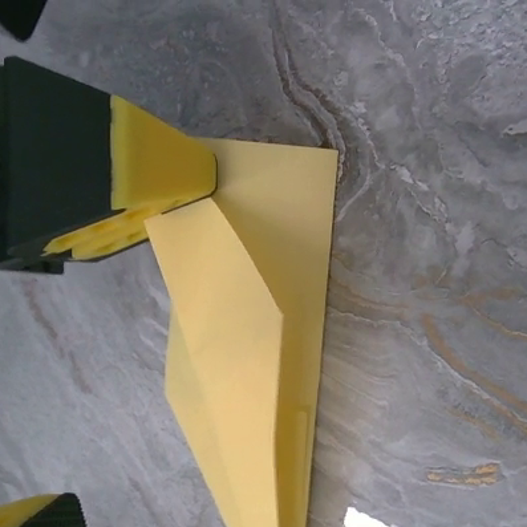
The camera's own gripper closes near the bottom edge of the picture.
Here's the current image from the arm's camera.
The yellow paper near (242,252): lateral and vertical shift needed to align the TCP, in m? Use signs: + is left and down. 0.024, -0.013
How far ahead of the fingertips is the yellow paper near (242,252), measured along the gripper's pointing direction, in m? 0.112
